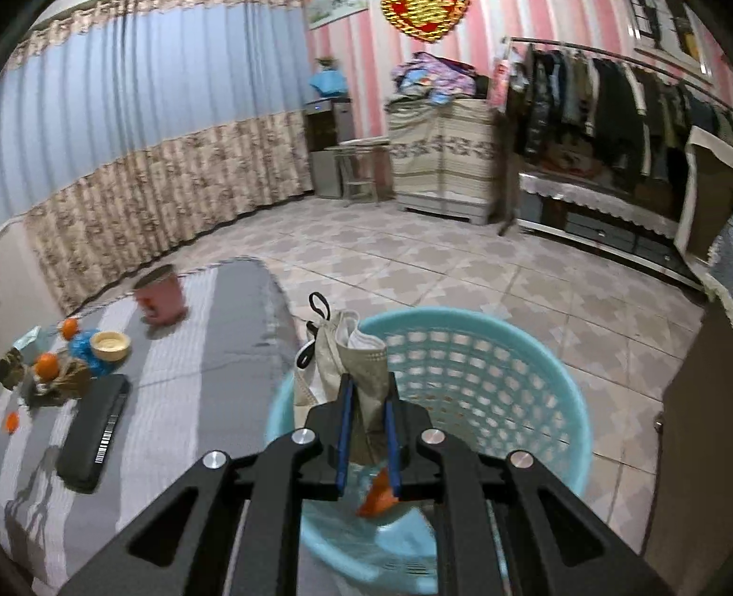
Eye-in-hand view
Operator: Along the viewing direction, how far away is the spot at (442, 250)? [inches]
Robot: 62.0 inches, roughly.
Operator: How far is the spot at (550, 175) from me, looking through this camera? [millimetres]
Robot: The spot at (550, 175) sits about 1480 millimetres away.
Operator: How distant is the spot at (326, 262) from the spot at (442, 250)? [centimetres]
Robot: Looks like 64.6 centimetres.
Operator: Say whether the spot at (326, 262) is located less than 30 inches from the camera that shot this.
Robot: No
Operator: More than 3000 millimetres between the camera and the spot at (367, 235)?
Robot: No
